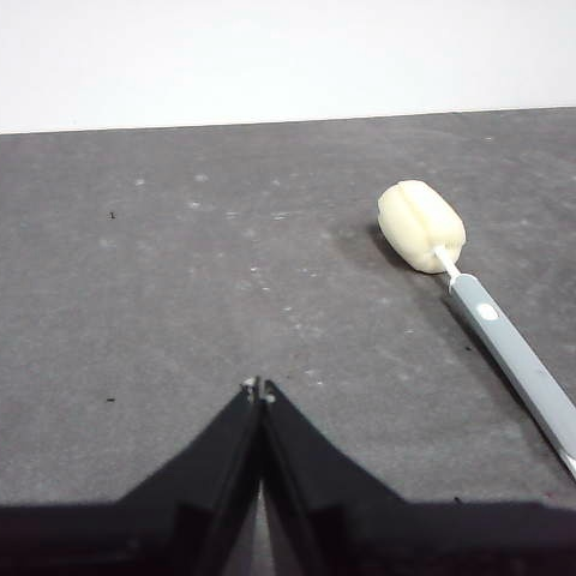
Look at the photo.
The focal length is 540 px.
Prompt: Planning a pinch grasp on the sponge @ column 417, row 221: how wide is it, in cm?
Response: Around 5.1 centimeters.

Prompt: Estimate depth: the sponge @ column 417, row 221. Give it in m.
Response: Around 0.411 meters.

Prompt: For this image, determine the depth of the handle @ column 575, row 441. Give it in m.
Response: Around 0.263 meters.

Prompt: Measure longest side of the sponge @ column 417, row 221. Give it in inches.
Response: Around 3.2 inches.

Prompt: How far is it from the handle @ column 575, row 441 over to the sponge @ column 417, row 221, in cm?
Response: Around 19.6 centimeters.

